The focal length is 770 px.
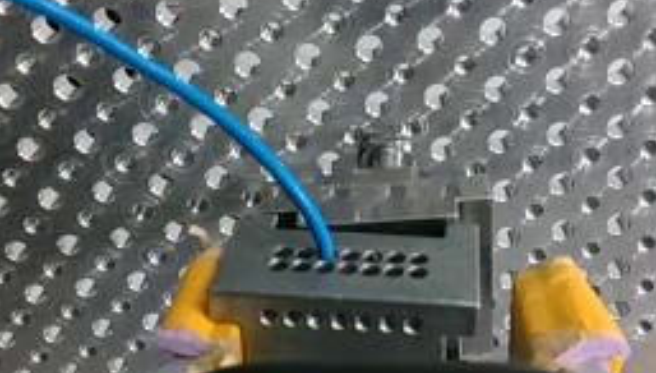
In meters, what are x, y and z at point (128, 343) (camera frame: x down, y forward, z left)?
(0.061, 0.307, 0.077)

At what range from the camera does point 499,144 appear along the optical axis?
0.838 feet

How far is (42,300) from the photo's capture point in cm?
29.8

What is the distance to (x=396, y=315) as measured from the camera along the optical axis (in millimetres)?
133

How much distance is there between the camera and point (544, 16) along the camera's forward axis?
23.2cm

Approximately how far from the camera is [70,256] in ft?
0.944

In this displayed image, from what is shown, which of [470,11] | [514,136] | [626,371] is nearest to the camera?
[470,11]

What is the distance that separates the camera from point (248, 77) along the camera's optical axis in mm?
247

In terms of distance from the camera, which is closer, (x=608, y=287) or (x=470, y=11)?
(x=470, y=11)

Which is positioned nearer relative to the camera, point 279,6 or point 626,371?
point 279,6

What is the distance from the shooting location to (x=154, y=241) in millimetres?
282

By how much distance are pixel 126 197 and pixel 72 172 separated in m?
0.020

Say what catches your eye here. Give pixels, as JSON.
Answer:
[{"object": "grey connector block", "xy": [356, 282]}, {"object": "blue cable", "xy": [100, 42]}]

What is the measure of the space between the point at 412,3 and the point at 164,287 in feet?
0.461

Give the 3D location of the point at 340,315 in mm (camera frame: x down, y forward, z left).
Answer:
(22, 134, -2)

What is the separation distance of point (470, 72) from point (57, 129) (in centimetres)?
13.8

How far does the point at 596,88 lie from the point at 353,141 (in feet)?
0.265

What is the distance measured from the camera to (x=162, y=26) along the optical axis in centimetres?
24.1
